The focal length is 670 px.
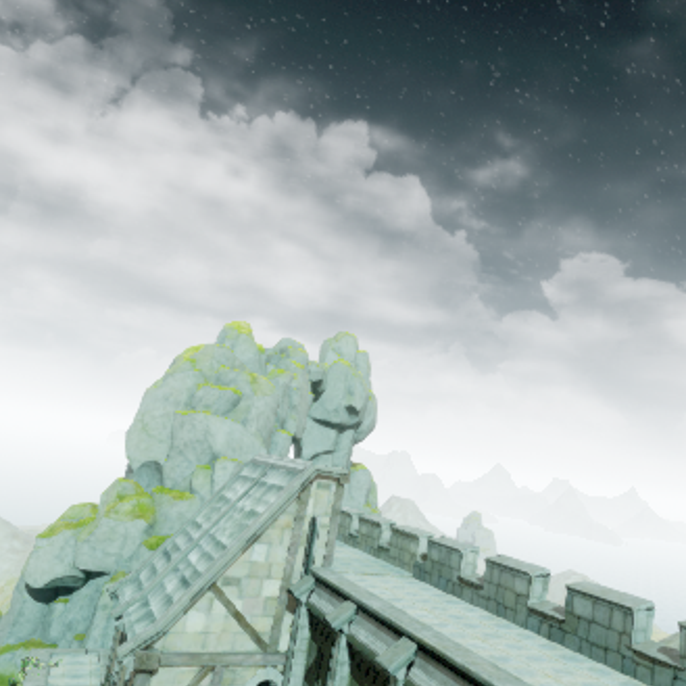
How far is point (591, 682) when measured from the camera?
41.2 feet

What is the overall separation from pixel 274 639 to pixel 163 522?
15.5 metres

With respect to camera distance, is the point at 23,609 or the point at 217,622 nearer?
the point at 217,622

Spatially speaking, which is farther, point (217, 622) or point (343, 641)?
point (217, 622)

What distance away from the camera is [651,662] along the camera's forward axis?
1278cm

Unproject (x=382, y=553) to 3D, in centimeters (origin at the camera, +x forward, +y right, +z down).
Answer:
(2597, 173, 854)

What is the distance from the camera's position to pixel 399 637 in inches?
619

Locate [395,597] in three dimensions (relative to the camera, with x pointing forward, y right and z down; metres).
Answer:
(19.24, 1.64, 7.62)

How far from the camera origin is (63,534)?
3552 centimetres

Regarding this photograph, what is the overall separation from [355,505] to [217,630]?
39415 mm

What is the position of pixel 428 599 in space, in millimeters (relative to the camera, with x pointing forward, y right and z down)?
(19456, 2649, 7838)

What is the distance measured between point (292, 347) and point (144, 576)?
90.1ft

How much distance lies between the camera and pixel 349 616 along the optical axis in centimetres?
1807

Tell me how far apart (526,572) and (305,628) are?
7.94 meters

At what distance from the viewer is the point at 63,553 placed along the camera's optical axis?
1387 inches

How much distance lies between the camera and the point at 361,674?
17.4m

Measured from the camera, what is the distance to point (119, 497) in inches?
1430

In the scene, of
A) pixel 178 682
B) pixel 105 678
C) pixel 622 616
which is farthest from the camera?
pixel 105 678

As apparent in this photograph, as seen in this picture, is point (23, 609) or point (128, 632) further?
point (23, 609)

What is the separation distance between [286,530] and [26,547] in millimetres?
72315

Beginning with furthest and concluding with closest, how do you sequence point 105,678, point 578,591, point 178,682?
point 105,678 > point 178,682 > point 578,591

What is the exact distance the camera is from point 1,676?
34.3 meters

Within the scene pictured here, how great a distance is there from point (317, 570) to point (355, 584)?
2.18 m
